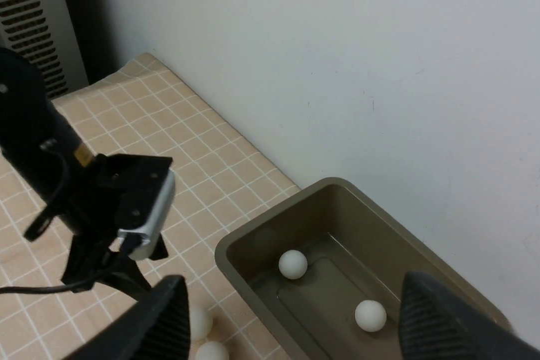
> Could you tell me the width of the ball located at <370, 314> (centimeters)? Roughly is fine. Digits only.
4
